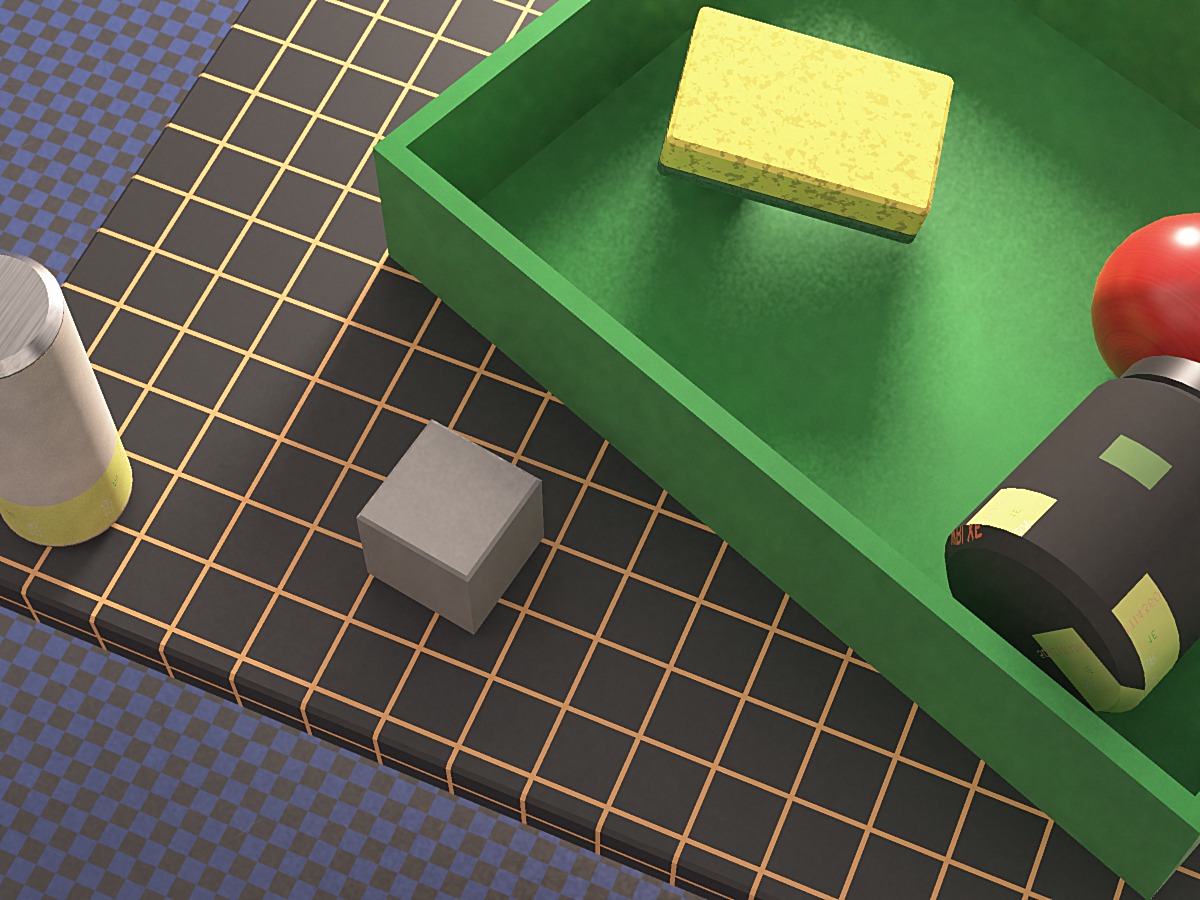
straight-line distance the cube near <452, 526> to the sponge near <807, 126>:
222 mm
measured depth of the cube near <452, 526>:
784 mm
pixel <101, 346> range from camera:
879 mm
the sponge near <807, 126> z distance from camera:
857 mm
